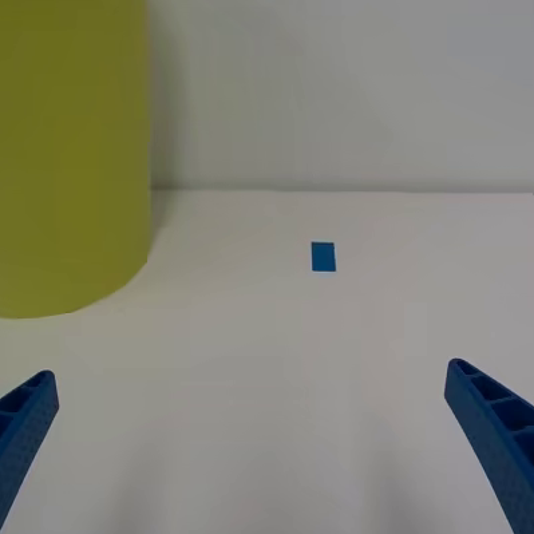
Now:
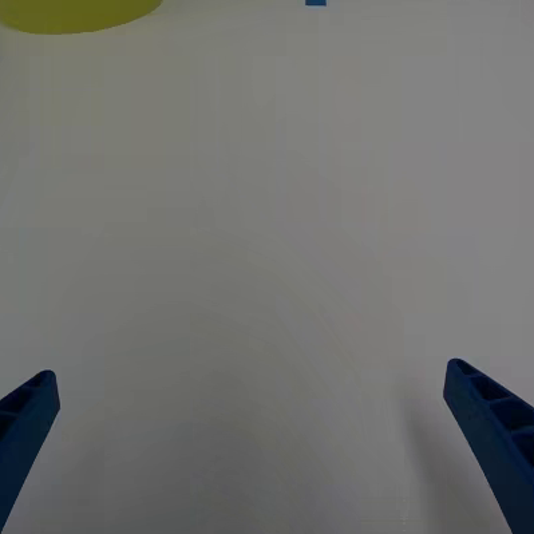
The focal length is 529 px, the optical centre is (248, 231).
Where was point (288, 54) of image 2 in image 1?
[293, 367]
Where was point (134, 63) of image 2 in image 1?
[105, 383]
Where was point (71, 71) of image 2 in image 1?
hidden
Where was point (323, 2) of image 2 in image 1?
[331, 261]
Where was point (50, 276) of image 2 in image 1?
out of view
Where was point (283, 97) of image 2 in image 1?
[288, 462]
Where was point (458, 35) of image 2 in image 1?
[493, 328]
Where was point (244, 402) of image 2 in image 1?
out of view
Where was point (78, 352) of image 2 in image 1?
out of view
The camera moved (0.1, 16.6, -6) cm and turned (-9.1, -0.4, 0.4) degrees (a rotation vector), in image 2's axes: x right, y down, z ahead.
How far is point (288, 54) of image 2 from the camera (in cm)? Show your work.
In image 1: (293, 367)
Lens distortion: small
With the camera's turn undone = (293, 367) rotated by (9.1, 0.4, -0.4) degrees = (296, 280)
Disparity in y = 280 − 54 = 226 px
Pixels from centre = 280 − 231 = 49 px
Depth = (focal length × move down − pixels from centre × move ahead) ÷ disparity = (529 × 16.6 − 49 × (-6)) ÷ 226 = (8781.4 − (-294)) ÷ 226 = 9075.4 ÷ 226 = 40.2 cm
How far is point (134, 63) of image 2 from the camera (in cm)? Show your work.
In image 1: (105, 383)
Lens distortion: small
With the camera's turn undone = (105, 383) rotated by (9.1, 0.4, -0.4) degrees = (114, 296)
Disparity in y = 296 − 63 = 233 px
Pixels from centre = 296 − 231 = 65 px
Depth = (focal length × move down − pixels from centre × move ahead) ÷ disparity = (529 × 16.6 − 65 × (-6)) ÷ 233 = (8781.4 − (-390)) ÷ 233 = 9171.4 ÷ 233 = 39.4 cm
